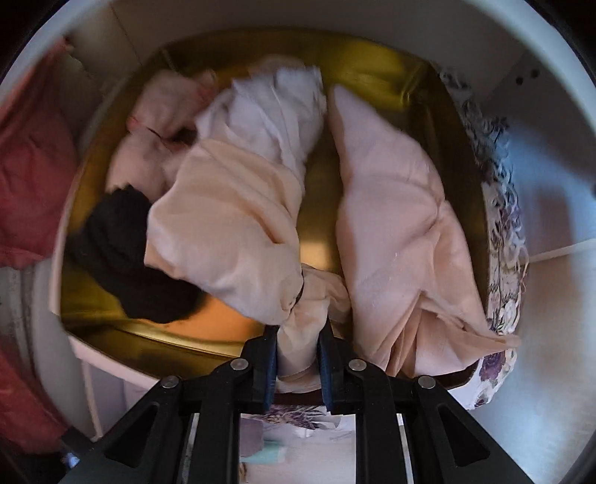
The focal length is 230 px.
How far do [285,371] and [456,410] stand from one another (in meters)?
0.066

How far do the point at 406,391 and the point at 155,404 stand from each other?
0.075 m

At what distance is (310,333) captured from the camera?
0.086 m

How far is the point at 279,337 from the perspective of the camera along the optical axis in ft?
0.278

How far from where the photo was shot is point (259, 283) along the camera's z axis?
78 millimetres

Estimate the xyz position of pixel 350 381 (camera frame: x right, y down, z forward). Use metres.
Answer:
(0.018, 0.040, 0.064)

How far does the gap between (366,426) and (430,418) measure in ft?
0.059

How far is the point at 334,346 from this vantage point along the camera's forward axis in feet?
0.260

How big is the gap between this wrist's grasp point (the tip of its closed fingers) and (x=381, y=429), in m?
0.090

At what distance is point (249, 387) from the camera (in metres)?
0.062

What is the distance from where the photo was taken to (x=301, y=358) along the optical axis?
0.278ft

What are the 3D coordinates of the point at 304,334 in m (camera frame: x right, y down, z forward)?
(0.003, 0.031, 0.085)

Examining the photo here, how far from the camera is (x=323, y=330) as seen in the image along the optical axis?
8.9 centimetres

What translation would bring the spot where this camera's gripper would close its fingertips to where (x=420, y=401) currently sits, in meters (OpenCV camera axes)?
(0.034, 0.005, -0.081)

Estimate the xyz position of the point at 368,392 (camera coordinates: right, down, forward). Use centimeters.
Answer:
(2.1, 3.9, 5.5)

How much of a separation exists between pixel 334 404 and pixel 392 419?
0.019 meters

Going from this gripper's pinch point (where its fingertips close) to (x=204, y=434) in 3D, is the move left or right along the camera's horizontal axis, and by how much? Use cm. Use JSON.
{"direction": "left", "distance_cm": 2.2}

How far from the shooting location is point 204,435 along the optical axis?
0.038m

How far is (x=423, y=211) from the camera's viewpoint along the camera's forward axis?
0.094m

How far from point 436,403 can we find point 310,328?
0.055 metres
